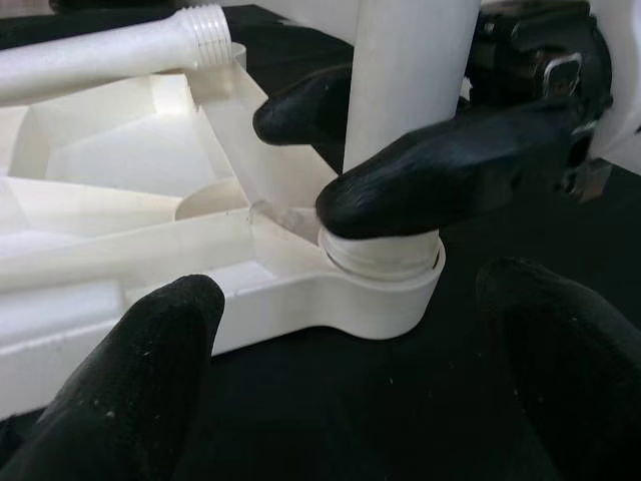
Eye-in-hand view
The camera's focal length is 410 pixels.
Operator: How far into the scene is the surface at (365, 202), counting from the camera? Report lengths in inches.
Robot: Roughly 3.6 in
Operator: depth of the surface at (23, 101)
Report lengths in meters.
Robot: Roughly 0.335 m
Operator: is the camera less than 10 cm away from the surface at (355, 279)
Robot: No
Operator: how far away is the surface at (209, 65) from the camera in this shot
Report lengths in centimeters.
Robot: Roughly 35.3 cm
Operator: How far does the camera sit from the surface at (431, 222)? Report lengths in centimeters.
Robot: Roughly 10.2 cm
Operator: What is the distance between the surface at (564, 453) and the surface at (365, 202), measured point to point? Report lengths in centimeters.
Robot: Roughly 5.9 cm
